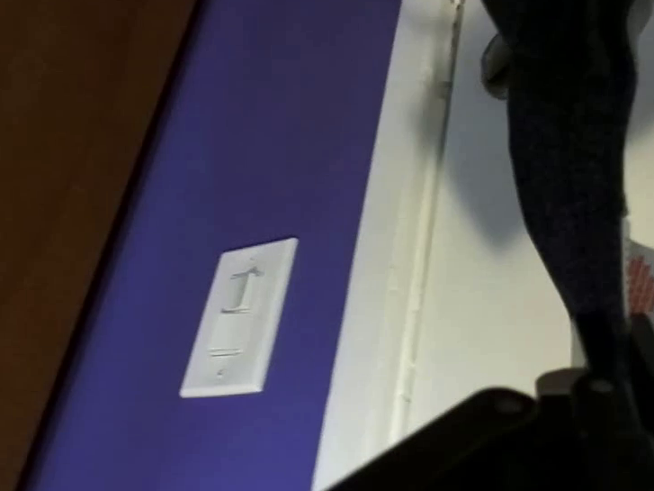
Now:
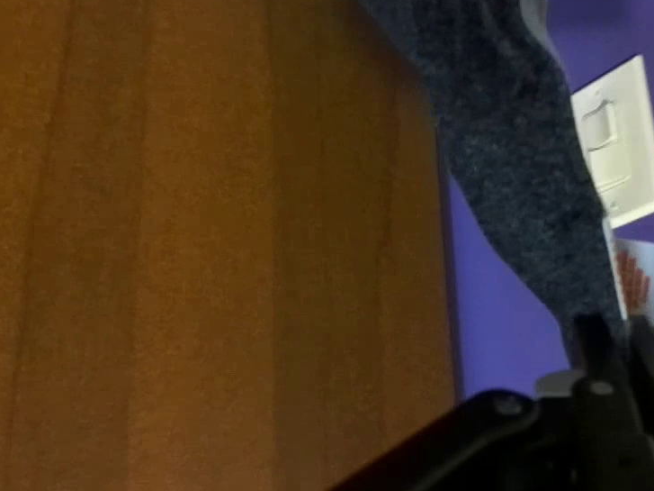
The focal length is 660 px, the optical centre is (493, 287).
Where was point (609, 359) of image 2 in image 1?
on the gripper
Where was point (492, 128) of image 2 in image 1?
moved
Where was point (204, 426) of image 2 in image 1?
out of view
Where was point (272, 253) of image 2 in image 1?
out of view
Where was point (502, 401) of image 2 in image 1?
on the gripper
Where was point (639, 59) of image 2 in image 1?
[293, 240]
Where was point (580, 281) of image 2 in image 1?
moved
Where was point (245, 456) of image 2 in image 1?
out of view
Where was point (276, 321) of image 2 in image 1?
out of view
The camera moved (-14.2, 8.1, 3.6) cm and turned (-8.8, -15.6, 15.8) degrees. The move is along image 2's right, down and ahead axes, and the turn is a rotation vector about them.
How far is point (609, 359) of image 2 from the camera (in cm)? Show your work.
In image 1: it moves with the camera, so can't triangulate
Estimated depth: about 14.2 cm
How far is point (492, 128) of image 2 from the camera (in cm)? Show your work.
In image 1: it moved, so can't triangulate
Estimated depth: about 15.3 cm
